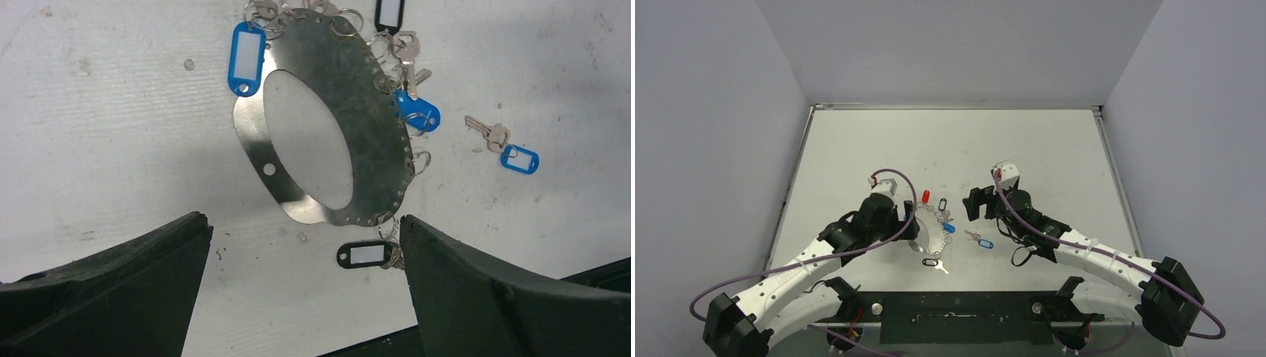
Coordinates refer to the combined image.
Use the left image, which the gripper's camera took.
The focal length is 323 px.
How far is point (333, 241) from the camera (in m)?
0.26
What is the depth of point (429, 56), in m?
0.26
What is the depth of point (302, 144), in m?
0.24
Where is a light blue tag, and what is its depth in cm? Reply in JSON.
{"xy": [245, 58], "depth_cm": 21.4}
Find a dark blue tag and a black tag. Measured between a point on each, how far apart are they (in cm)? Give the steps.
Dark blue tag: pixel (418, 114), depth ≈ 25.8 cm
Black tag: pixel (362, 254), depth ≈ 26.6 cm
Offset across the image ≈ 12.3 cm
Depth offset = 26.6 − 25.8 = 0.8 cm
Distance = √(offset across the image² + depth offset²) = √(12.3² + 0.8²) = 12.3 cm
